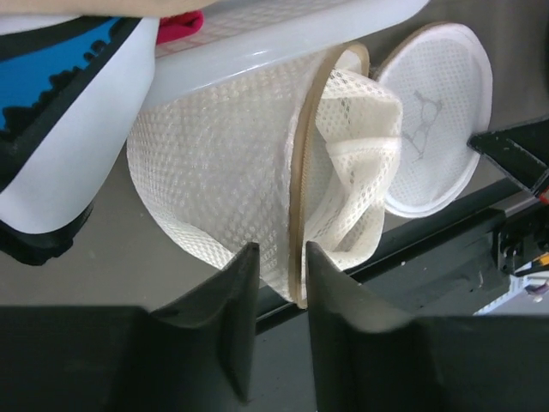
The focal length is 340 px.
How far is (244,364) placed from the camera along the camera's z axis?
0.095 metres

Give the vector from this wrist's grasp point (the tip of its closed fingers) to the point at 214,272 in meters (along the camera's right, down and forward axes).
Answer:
(-0.050, 0.031, 0.106)

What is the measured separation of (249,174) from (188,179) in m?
0.039

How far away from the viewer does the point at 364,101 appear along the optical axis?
0.213 meters

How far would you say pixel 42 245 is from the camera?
0.094m

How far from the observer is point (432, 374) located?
30 mm

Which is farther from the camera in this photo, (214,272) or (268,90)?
(214,272)

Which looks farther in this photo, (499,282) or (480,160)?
(499,282)

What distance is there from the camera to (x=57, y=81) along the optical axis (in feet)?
0.271

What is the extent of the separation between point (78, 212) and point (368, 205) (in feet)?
0.565

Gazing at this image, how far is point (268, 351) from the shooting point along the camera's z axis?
294 millimetres

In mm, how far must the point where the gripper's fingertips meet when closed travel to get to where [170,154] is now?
75

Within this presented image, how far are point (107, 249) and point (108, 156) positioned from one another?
5.51 inches

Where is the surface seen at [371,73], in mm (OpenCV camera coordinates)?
(73, -105, 262)

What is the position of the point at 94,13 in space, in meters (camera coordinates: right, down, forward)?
(-0.049, -0.052, 0.089)

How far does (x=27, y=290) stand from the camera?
8.12 inches

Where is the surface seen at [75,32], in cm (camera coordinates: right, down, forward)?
(-5.3, -4.5, 8.6)

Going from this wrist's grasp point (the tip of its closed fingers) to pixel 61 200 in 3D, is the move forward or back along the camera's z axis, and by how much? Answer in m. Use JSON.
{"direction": "back", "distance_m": 0.058}

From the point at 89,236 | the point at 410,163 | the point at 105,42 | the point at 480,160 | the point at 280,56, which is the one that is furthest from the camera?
the point at 480,160

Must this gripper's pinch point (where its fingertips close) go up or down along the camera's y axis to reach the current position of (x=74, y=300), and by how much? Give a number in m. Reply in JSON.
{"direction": "down", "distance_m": 0.043}

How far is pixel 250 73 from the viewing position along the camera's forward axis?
0.406ft

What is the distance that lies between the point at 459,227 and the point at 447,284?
64 mm

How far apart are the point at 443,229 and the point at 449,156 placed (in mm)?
86

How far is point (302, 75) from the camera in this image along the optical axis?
0.133m

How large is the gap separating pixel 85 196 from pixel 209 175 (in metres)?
0.068

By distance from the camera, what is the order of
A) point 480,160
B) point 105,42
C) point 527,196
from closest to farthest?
point 105,42, point 480,160, point 527,196
